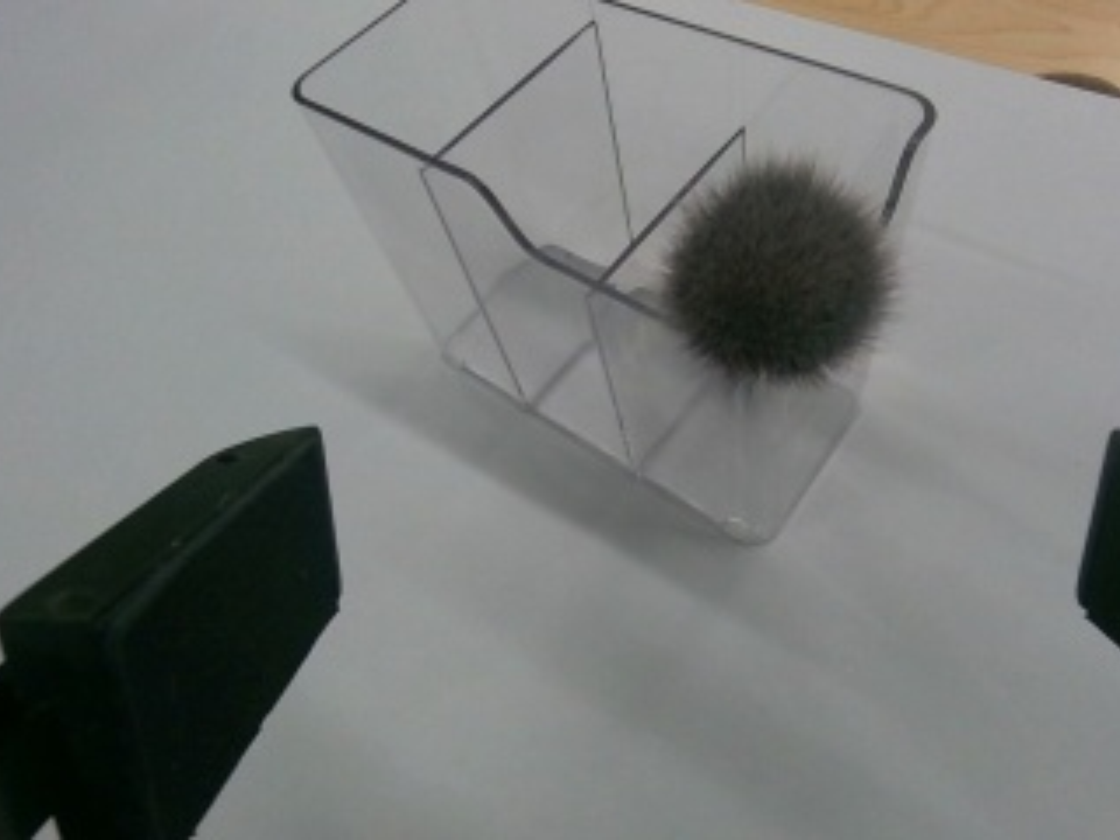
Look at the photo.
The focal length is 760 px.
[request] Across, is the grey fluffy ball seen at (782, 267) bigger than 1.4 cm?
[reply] Yes
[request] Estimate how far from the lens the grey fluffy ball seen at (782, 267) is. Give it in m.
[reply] Somewhere near 0.087 m.
